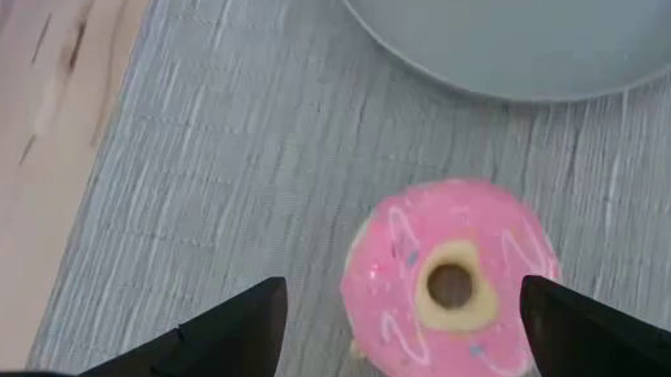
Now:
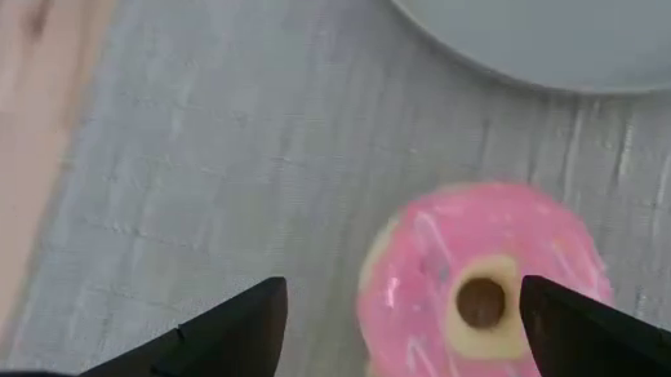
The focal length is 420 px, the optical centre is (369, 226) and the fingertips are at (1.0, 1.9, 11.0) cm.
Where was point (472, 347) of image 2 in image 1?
[439, 321]
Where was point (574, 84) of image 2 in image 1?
[529, 95]
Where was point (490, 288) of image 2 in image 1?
[460, 273]
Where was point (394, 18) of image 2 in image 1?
[371, 46]
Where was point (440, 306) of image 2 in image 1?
[410, 285]
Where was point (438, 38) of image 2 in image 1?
[408, 60]
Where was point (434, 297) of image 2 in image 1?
[404, 278]
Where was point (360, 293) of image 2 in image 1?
[345, 278]
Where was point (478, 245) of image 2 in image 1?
[443, 234]
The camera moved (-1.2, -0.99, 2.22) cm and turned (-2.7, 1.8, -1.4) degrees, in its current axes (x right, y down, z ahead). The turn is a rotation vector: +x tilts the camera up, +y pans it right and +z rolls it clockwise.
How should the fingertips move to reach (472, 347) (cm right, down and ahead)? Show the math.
Match in image 1: (439, 321)
Lens distortion: small
Corrected for the turn = (439, 321) rotated by (2.7, -1.8, 1.4) degrees = (423, 302)
Shift in x = 423 - 472 = -49 px
Pixels from centre = 423 - 369 = 54 px
Depth = (focal length * move right - pixels from centre * move ahead) / shift = (420 * (-1.2) - 54 * 2.22) / (-49) = (-504 - 119.88) / (-49) = -623.88 / (-49) = 12.7 cm
Right of the camera = (x - centre x) * depth / focal length = (472 - 369) * 12.7 / 420 = 3.1 cm
Down from the camera = (y - centre y) * depth / focal length = (347 - 226) * 12.7 / 420 = 3.7 cm
Offset = (right, down, depth) - fingertips = (3.1, 3.7, 12.7) - (1.0, 1.9, 11.0) = (2.1, 1.8, 1.7) cm
Is that point where the fingertips would close? no
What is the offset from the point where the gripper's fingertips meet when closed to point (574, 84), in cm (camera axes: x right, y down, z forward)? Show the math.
Match in image 1: (529, 95)
Lens distortion: small
Corrected for the turn = (529, 95) rotated by (2.7, -1.8, 1.4) degrees = (520, 78)
Shift in x = 520 - 574 = -54 px
Pixels from centre = 520 - 369 = 151 px
Depth = (focal length * move right - pixels from centre * move ahead) / shift = (420 * (-1.2) - 151 * 2.22) / (-54) = (-504 - 335.22) / (-54) = -839.22 / (-54) = 15.5 cm
Right of the camera = (x - centre x) * depth / focal length = (574 - 369) * 15.5 / 420 = 7.6 cm
Down from the camera = (y - centre y) * depth / focal length = (84 - 226) * 15.5 / 420 = -5.2 cm
Offset = (right, down, depth) - fingertips = (7.6, -5.2, 15.5) - (1.0, 1.9, 11.0) = (6.6, -7.1, 4.5) cm
Is that point where the fingertips would close? no
